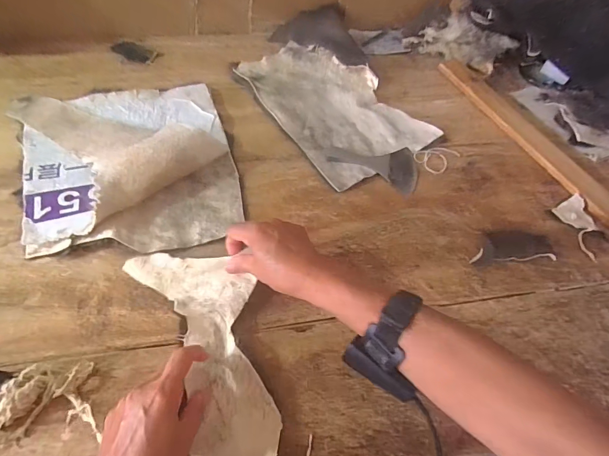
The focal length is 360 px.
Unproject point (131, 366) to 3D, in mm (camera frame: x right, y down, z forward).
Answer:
(-184, 146, 373)

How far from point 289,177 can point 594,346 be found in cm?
43.2

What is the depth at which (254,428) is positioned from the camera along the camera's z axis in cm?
34.5

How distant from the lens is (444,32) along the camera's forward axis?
73.3cm

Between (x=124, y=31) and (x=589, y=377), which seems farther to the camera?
(x=124, y=31)

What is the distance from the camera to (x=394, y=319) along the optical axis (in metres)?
0.294

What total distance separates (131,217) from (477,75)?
70.1 cm

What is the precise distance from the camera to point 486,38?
0.735 m

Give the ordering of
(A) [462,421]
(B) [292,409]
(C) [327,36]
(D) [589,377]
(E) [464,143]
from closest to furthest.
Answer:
(A) [462,421] → (B) [292,409] → (D) [589,377] → (E) [464,143] → (C) [327,36]

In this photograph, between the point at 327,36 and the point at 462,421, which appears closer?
the point at 462,421

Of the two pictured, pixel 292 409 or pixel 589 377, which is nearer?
pixel 292 409

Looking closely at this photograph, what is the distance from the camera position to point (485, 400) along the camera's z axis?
25.5 centimetres

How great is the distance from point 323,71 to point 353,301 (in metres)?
0.519

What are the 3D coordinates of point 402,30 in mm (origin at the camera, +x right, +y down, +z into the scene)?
(214, -436, 793)

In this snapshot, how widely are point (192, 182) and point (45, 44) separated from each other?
52.9 centimetres

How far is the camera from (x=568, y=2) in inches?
28.90

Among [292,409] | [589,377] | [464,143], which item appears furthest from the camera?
[464,143]

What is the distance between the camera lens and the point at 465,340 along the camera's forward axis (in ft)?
0.897

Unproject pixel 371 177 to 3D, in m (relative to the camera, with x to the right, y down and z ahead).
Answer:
(0.100, -0.078, 0.548)

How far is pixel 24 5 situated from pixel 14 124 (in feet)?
0.982

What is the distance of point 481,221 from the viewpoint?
526mm

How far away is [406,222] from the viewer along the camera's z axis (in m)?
0.514

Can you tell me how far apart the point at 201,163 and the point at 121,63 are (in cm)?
32.6
